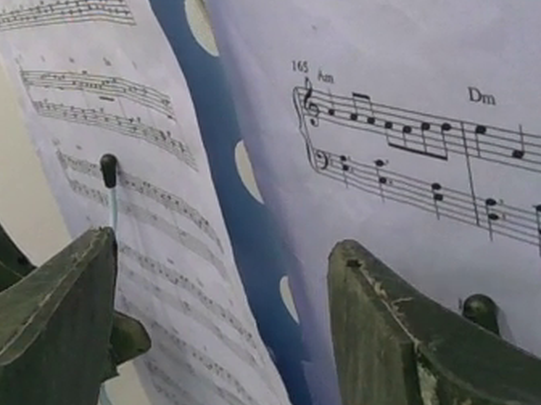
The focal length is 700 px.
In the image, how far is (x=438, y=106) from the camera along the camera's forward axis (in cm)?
12.0

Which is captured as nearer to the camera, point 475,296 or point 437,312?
point 437,312

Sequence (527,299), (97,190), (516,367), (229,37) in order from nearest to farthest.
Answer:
(516,367) < (527,299) < (229,37) < (97,190)

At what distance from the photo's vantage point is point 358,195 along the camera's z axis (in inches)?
5.92

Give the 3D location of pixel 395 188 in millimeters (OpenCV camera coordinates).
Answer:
(25, -3, 140)

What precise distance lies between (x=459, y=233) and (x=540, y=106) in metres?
0.034

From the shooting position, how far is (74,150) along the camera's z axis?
28.1cm

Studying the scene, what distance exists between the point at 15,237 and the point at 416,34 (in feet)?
2.349

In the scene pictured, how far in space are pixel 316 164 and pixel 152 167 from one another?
8.1 centimetres

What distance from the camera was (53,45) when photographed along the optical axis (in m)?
0.248

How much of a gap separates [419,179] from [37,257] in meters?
0.711

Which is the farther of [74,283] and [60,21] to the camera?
[60,21]

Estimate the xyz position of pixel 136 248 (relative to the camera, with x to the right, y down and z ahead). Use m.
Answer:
(-0.054, 0.018, 0.279)

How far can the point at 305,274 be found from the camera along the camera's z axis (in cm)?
18.3

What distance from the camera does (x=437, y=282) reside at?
146 millimetres

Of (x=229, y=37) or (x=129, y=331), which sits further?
(x=129, y=331)

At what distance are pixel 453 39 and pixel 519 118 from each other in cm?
1.6

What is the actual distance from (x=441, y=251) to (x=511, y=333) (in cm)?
2.0

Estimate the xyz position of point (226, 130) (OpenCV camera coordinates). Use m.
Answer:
(-0.012, -0.019, 0.180)

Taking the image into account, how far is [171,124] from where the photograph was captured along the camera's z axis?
18.9 centimetres

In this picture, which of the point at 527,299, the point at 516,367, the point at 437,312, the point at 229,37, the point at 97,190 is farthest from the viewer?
the point at 97,190

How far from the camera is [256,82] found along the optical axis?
0.160 m

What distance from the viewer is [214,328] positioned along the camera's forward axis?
24.6 centimetres
